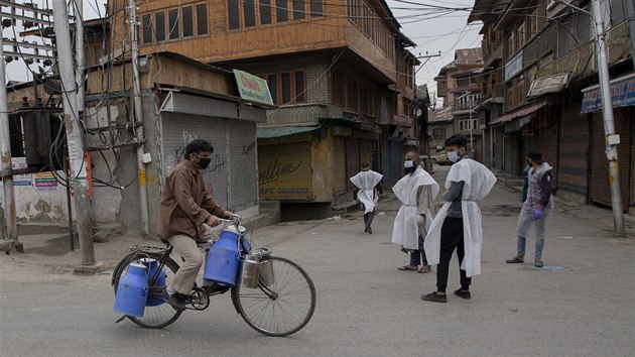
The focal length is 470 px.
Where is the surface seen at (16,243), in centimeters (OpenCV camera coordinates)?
(-528, 114, 819)

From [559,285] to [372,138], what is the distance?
61.1 ft

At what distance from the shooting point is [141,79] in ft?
30.5

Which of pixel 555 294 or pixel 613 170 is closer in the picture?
pixel 555 294

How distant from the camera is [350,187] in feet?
66.8

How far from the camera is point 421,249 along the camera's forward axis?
280 inches

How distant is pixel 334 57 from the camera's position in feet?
57.1

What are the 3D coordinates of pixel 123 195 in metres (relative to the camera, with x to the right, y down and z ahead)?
(-4.07, 0.35, 9.78)

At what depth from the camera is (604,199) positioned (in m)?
14.0

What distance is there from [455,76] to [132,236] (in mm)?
59925

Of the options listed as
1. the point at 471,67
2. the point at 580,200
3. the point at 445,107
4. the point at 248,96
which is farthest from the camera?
the point at 445,107

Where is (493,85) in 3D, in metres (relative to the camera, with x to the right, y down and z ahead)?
(13.80, -7.32, 36.62)

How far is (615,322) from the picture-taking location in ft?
14.9

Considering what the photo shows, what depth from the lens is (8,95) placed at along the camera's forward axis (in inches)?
432

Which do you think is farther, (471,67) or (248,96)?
(471,67)

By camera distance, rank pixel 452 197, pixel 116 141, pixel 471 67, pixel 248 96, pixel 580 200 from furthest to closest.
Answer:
pixel 471 67, pixel 580 200, pixel 248 96, pixel 116 141, pixel 452 197

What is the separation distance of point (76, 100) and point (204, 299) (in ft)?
14.1

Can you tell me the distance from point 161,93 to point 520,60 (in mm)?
22147

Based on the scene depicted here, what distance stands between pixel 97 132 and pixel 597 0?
10843mm

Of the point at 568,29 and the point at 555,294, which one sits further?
the point at 568,29

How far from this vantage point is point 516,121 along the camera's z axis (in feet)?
83.3

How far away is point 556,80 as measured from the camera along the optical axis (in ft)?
51.2

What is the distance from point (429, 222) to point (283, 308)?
3.42 meters
